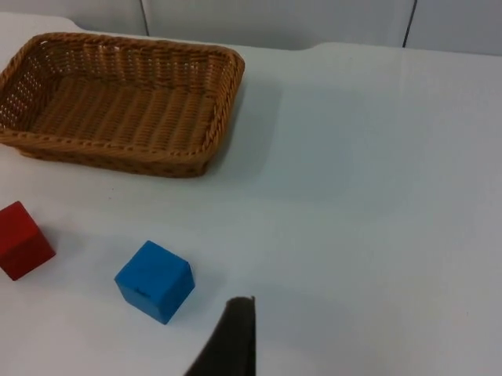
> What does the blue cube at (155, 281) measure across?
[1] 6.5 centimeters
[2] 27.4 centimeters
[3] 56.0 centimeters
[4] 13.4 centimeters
1
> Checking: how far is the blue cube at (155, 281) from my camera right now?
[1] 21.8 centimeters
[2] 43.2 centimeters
2
